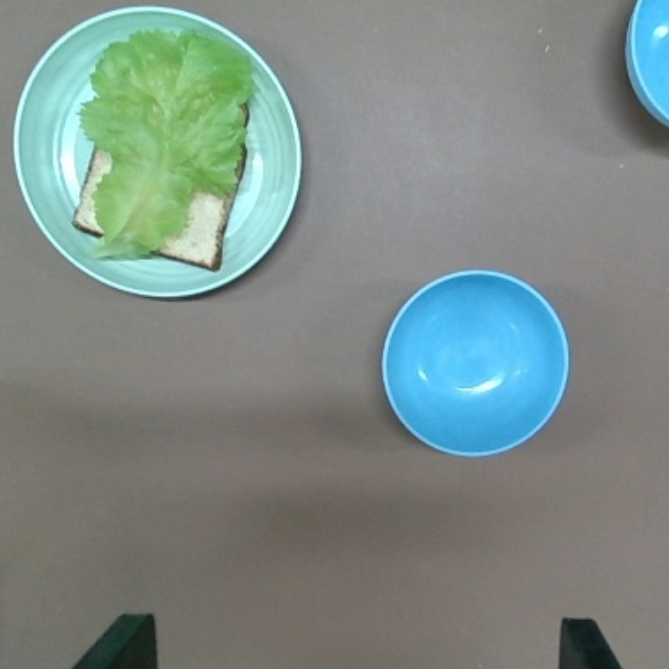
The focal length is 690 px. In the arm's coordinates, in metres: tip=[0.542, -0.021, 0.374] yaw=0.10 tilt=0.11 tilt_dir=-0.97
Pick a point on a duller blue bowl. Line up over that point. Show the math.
Duller blue bowl: at (473, 360)
Spot straight below the gripper: (365, 365)
Gap right in the image: about 0.085 m
Gap up in the image: about 0.004 m
Image right, in the arm's axes = (cos(yaw), sin(yaw)) = (cos(0.10), sin(0.10)) = (0.995, 0.100)
Image up, in the arm's axes = (-sin(yaw), cos(yaw)) = (-0.100, 0.995)
Move = gap right * image right + gap up * image up = 0.085 * (0.995, 0.100) + 0.004 * (-0.100, 0.995) = (0.084, 0.012) m
Target = tip + move = (0.542, -0.021) + (0.084, 0.012) = (0.626, -0.009) m
Distance to move = sqrt(0.084^2 + 0.012^2) = 0.085 m
Lined up before moving (within 0.02 m)? 0.085 >= 0.02, so no
